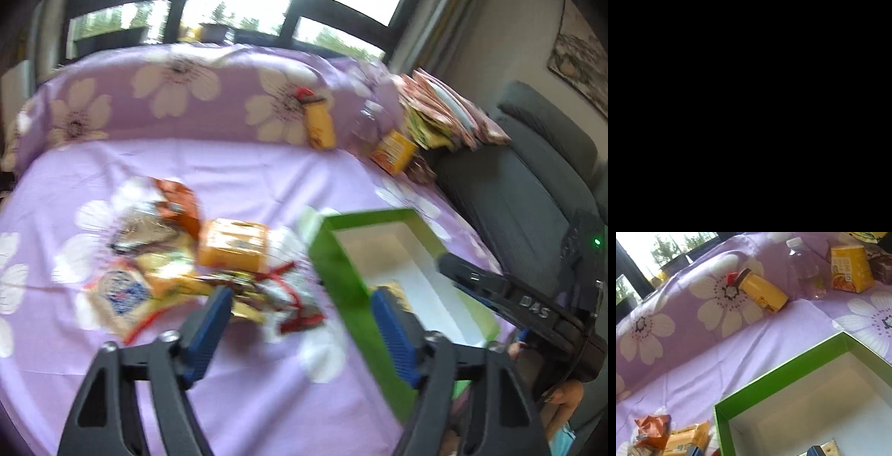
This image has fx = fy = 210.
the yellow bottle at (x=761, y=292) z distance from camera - 20.9 inches
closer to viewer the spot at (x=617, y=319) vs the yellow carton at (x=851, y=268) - the yellow carton at (x=851, y=268)
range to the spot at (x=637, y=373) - 24.6 inches
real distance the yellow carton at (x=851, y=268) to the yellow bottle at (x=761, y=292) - 9.0 inches
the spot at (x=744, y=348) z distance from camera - 18.2 inches
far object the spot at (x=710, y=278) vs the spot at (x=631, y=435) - the spot at (x=710, y=278)
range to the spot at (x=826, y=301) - 18.9 inches
